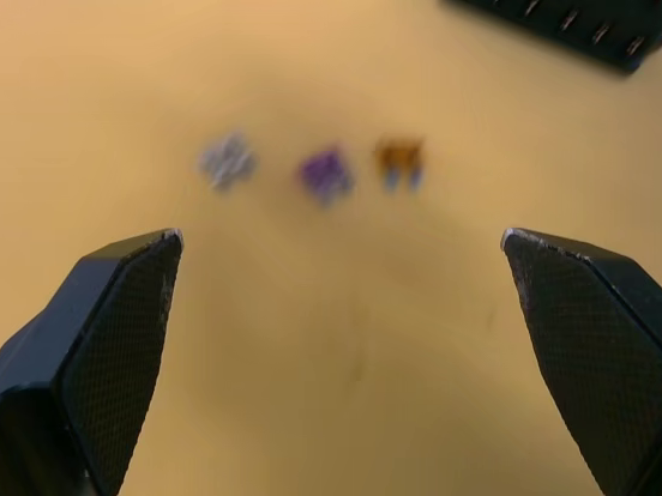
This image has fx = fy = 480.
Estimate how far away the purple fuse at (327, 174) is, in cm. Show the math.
Physical span ≈ 1.8 cm
Opposite edges: (307, 187), (344, 165)
Span in the image = √((344 - 307)² + (187 - 165)²) = 43 px
Distance = focal length × physical span / span in the image = 480 × 1.8 / 43 = 20.1 cm
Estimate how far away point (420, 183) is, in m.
0.193
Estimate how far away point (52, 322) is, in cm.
6.2
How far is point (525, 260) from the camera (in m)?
0.094
